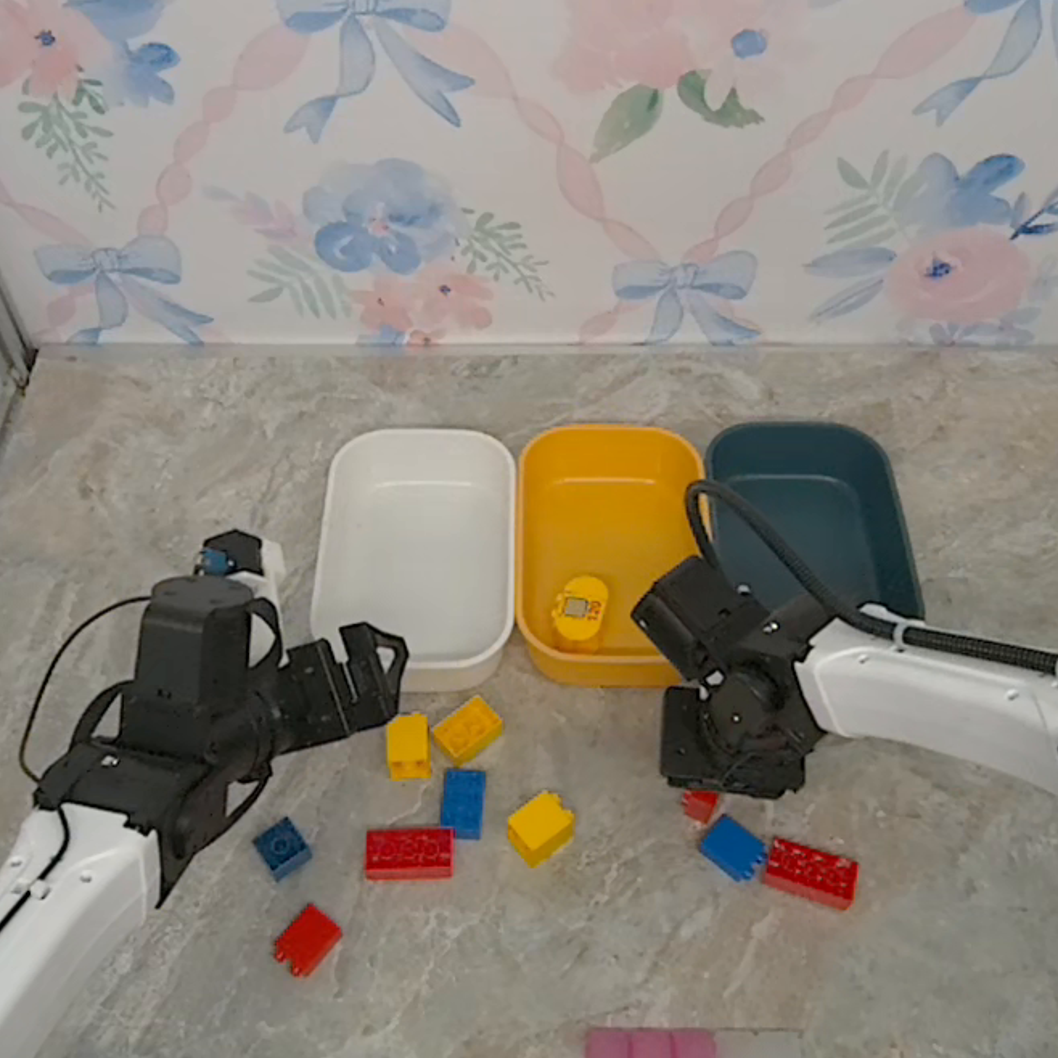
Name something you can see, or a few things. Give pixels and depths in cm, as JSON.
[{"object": "red long brick", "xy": [806, 870], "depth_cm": 88.5}, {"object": "blue brick", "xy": [730, 846], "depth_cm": 90.3}, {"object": "red long brick", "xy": [389, 854], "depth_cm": 88.7}, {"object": "blue small brick", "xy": [282, 849], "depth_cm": 88.5}, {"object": "red small brick", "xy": [309, 936], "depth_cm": 86.2}, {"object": "yellow brick studs up", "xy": [475, 727], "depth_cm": 95.6}]
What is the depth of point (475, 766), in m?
0.95
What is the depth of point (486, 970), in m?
0.85
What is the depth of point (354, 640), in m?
0.77
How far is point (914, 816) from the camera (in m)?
0.93
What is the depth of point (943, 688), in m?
0.59
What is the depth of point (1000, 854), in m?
0.91
